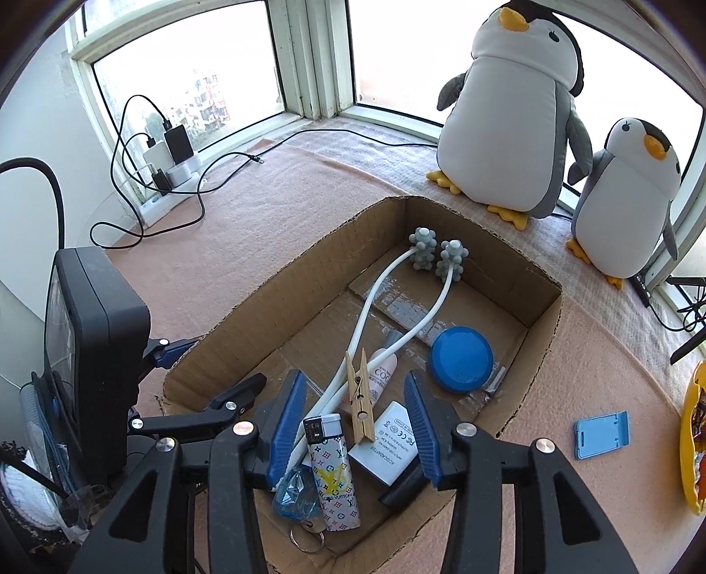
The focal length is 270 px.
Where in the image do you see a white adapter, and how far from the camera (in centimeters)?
[393, 444], 15.0 centimeters

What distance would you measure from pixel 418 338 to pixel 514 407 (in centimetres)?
9.8

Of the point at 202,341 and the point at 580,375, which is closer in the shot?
the point at 202,341

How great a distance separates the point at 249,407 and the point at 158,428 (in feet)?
0.23

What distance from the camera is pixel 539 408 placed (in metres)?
0.18

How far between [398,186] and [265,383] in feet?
0.95

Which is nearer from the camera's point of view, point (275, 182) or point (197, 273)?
point (197, 273)

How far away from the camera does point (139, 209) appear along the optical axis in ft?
1.09

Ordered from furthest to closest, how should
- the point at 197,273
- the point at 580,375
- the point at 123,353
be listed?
the point at 197,273 → the point at 580,375 → the point at 123,353

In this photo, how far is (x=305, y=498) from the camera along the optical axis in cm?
13.8

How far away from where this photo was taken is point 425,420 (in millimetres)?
84

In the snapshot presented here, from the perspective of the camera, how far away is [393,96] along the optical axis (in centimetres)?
42.1

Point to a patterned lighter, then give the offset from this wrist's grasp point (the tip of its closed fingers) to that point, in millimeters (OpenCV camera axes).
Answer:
(333, 475), offset (-13, 65, 13)

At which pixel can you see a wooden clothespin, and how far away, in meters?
[360, 400], 0.156 meters

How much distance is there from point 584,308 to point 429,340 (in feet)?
0.65

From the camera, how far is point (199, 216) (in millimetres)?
338

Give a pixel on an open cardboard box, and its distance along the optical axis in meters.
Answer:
[247, 305], 0.177 meters

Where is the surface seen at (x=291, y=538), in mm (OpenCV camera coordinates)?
(-39, 144, 121)

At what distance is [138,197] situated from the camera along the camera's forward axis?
1.145 ft

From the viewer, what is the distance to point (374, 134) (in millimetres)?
437

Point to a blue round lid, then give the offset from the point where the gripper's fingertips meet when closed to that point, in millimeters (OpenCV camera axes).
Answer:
[461, 359], offset (76, 1, 53)

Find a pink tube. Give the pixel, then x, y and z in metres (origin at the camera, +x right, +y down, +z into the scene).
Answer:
(383, 375), at (0.020, 0.047, 0.183)

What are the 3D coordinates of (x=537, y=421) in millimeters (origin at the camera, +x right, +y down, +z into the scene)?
(149, 93, 171)
